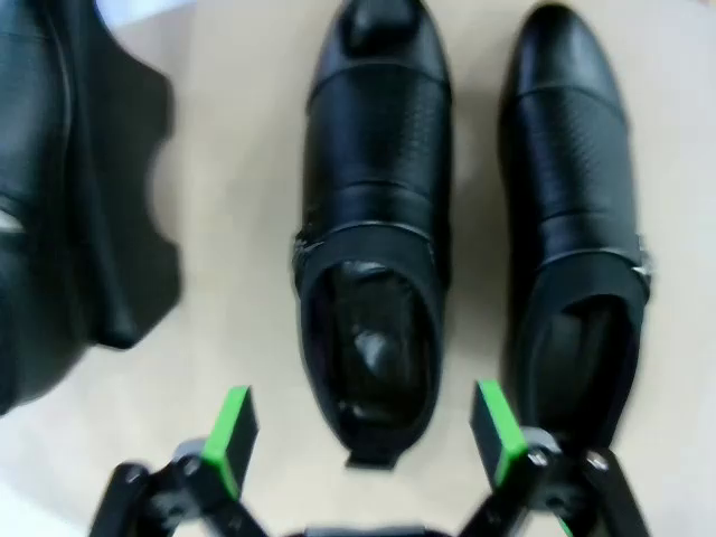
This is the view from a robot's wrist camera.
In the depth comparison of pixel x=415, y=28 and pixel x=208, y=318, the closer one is pixel x=415, y=28.
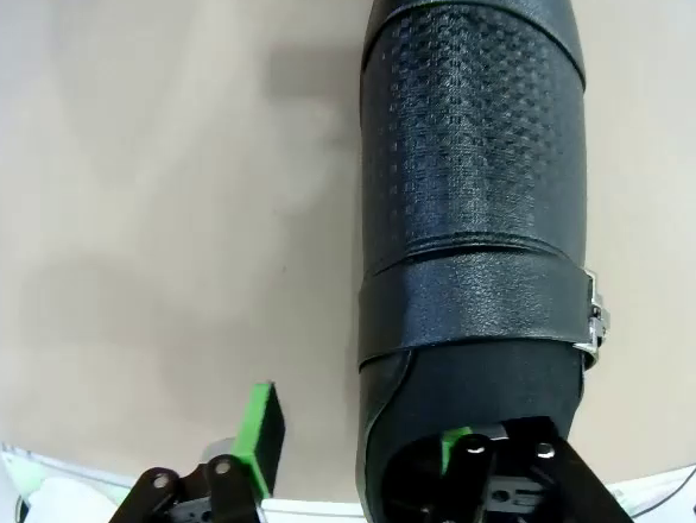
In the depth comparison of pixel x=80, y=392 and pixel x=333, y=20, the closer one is pixel x=333, y=20.
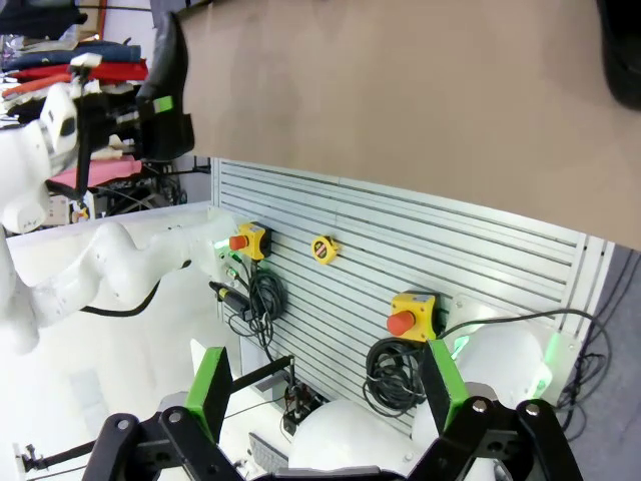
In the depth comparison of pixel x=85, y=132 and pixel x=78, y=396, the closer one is pixel x=85, y=132.
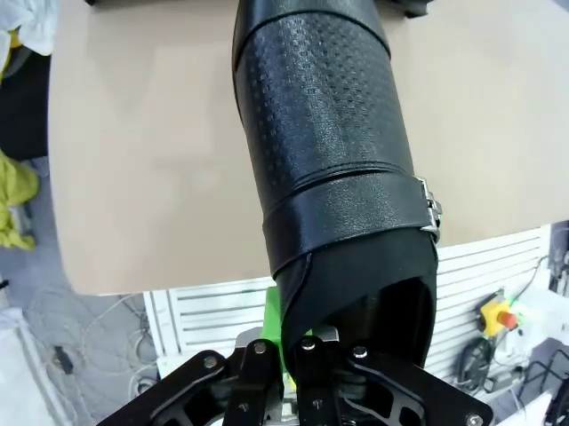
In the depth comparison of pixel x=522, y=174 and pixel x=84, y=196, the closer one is pixel x=84, y=196.
